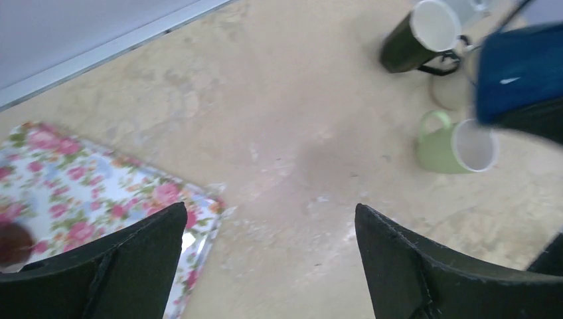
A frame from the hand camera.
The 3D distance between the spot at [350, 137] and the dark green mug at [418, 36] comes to 18.0 cm.
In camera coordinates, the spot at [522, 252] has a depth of 54.5 cm.
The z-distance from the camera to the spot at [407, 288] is 8.6 cm.
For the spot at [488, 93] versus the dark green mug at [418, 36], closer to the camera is the spot at [488, 93].
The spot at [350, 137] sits 49.2 cm from the camera.
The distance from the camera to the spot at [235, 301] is 41.8 cm.
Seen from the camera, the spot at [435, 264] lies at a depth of 7.4 cm.
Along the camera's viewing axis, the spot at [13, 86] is 38.9 cm out.
